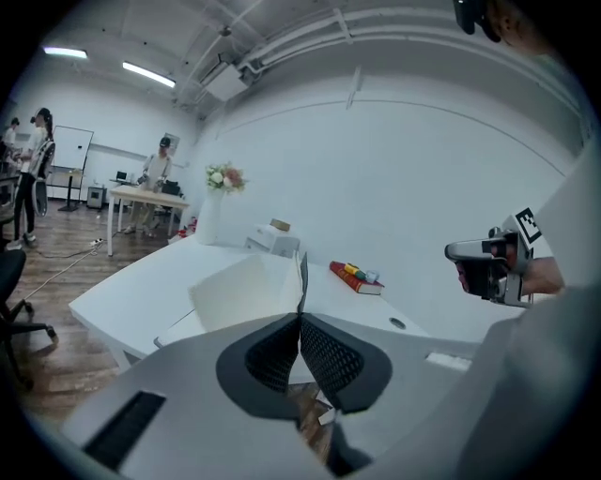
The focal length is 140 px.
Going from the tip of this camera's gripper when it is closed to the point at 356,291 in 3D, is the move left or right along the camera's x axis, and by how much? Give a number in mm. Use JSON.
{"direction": "right", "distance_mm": 251}

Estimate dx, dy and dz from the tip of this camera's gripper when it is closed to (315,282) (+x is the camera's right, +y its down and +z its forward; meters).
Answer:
(0.057, 0.116, 0.469)

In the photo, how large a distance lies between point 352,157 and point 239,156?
1.58 metres

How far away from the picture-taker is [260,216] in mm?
1426

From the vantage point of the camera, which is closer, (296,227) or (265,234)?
(265,234)

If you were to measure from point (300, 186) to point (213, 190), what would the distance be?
32.30 inches

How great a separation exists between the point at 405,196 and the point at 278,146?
131.3 cm

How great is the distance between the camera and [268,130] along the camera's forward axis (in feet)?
4.84

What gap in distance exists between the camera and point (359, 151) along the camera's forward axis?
0.93 m

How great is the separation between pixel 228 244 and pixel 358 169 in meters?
1.00

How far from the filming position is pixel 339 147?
3.318 feet

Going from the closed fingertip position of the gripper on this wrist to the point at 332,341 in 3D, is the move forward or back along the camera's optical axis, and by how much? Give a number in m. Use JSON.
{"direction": "back", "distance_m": 0.042}

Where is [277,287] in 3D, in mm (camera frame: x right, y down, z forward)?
(-70, 145, 439)

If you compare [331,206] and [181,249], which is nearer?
[181,249]

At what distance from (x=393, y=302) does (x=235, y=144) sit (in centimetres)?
272.5

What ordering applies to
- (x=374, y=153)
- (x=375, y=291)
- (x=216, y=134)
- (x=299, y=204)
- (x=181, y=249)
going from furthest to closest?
(x=216, y=134) > (x=299, y=204) > (x=374, y=153) > (x=375, y=291) > (x=181, y=249)

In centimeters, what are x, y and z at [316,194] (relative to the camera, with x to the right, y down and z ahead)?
(14.0, -38.5, 110.5)

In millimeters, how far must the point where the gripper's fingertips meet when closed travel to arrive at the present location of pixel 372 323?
398

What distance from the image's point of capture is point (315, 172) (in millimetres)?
1121

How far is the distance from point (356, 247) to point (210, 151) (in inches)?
129.79

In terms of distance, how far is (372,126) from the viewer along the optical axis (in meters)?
0.87

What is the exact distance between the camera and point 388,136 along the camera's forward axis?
80.9 cm

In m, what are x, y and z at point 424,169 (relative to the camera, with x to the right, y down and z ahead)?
(0.824, -0.481, 0.693)

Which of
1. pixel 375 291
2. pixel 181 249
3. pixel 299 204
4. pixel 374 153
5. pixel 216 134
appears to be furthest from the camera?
pixel 216 134

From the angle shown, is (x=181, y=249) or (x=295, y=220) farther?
(x=295, y=220)

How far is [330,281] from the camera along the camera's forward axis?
0.64 m

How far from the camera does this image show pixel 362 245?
91.3 centimetres
